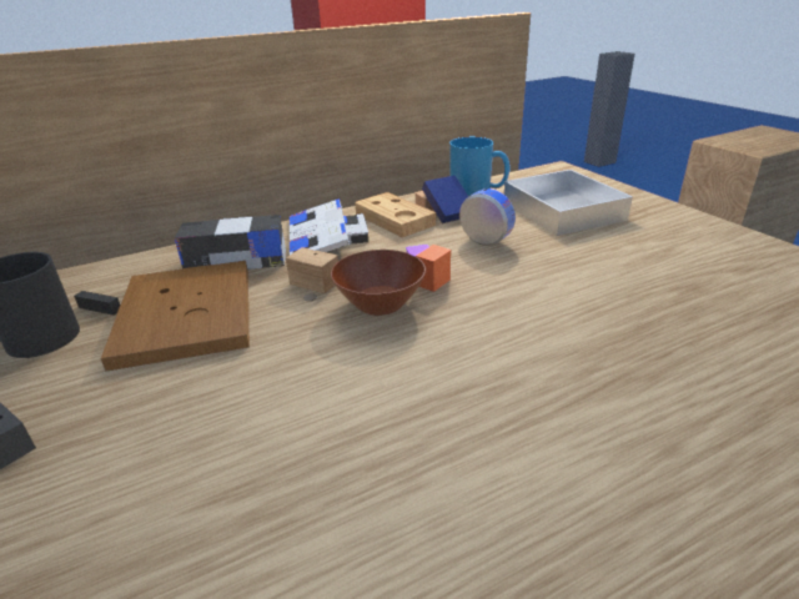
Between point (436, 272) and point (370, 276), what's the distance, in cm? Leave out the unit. 9
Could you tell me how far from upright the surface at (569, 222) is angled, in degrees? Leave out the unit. 0
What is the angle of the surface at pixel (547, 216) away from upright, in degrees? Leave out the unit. 0
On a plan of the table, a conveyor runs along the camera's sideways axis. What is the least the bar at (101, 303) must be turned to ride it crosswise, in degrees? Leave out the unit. 69
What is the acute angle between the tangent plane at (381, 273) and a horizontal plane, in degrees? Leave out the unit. 55
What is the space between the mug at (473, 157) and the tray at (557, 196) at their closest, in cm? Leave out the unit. 1
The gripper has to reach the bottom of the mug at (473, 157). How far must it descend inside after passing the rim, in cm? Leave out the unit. 10
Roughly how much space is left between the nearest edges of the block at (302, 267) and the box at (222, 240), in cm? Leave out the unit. 4
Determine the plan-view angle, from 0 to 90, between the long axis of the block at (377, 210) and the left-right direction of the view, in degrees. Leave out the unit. 52
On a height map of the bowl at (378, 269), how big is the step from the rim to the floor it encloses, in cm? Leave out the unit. 4
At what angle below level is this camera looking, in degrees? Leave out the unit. 31
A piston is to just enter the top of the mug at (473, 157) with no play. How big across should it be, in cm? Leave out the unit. 8
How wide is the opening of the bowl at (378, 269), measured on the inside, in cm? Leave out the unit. 12
